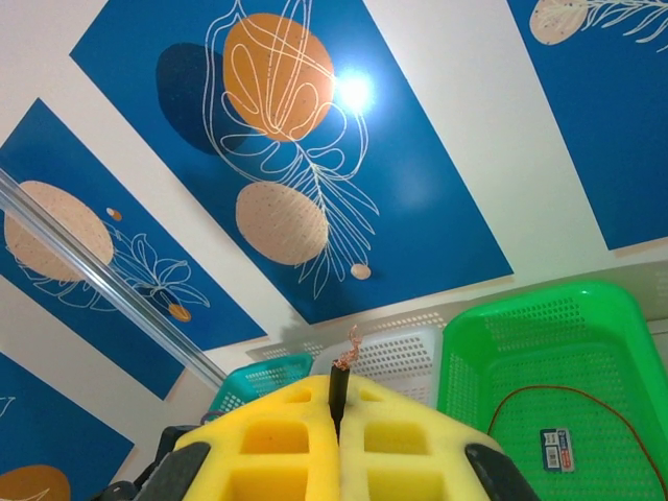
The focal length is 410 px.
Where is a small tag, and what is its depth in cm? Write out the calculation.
Location: (555, 438)
Edge pixels: (555, 429), (559, 470)
Size in pixels = √((559 − 555)² + (470 − 429)²) = 41 px
Physical size ≈ 5.0 cm
Distance from the camera = focal length × physical size / size in pixels = 410 × 5.0 / 41 = 50.0 cm
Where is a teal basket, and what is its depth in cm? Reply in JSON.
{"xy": [252, 381], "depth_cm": 92.1}
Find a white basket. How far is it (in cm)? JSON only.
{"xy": [400, 359], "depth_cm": 72.4}
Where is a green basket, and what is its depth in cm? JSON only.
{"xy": [578, 336], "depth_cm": 59.3}
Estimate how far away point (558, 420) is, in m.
0.54
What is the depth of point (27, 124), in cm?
72.2
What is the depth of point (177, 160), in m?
0.67
